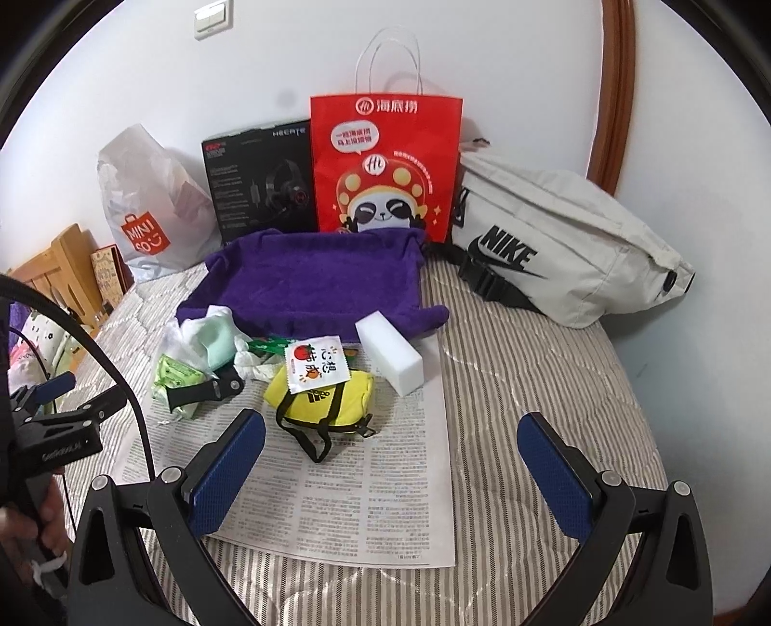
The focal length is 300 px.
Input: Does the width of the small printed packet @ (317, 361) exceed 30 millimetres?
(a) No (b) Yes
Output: b
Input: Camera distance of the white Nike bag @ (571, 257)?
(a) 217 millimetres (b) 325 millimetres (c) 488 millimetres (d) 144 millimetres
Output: b
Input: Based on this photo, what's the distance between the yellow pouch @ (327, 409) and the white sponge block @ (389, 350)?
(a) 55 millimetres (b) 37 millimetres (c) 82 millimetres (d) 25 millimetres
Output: c
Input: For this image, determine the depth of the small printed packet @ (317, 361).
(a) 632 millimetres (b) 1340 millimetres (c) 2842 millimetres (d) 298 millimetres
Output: d
